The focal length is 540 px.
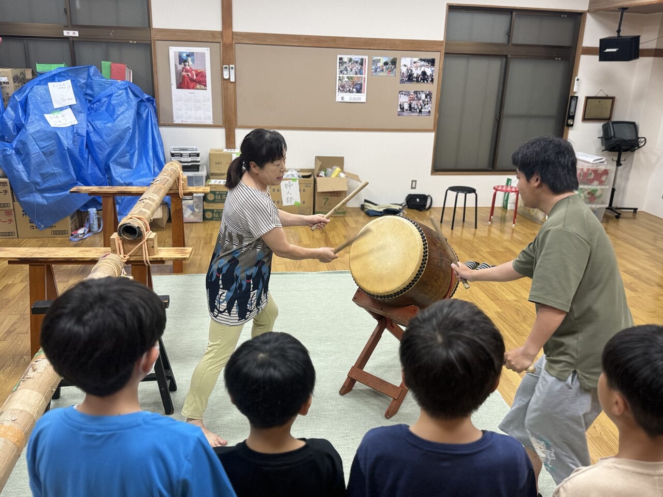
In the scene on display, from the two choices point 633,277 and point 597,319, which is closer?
point 597,319

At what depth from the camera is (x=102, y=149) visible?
17.5 feet

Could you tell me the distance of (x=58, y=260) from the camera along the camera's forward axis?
2877 millimetres

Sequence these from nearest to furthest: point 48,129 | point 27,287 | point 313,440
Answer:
point 313,440 < point 27,287 < point 48,129

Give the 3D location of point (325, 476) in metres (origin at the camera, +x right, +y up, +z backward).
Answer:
(-0.01, -0.46, -1.09)

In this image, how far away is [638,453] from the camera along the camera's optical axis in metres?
1.04

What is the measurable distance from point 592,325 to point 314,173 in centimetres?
476

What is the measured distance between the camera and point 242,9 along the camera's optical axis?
228 inches

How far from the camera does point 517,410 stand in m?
1.95

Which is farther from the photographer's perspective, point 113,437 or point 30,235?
point 30,235

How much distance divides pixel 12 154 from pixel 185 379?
11.1ft

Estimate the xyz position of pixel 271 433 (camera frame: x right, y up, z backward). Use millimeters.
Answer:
(-122, -373, -1082)

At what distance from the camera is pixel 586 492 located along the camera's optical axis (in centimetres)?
103

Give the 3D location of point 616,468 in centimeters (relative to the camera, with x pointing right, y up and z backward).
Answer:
(55, -42, -103)

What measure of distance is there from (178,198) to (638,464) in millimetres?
3775

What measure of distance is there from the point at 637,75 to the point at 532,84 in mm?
1318

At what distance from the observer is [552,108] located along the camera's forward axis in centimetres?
680

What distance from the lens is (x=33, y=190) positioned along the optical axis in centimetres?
506

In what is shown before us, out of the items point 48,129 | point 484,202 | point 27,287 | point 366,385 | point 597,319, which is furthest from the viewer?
point 484,202

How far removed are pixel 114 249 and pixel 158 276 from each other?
1683mm

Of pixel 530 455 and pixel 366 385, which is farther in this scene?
pixel 366 385

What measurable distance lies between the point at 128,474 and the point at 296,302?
2.90 meters

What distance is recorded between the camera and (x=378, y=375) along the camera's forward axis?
2988 millimetres
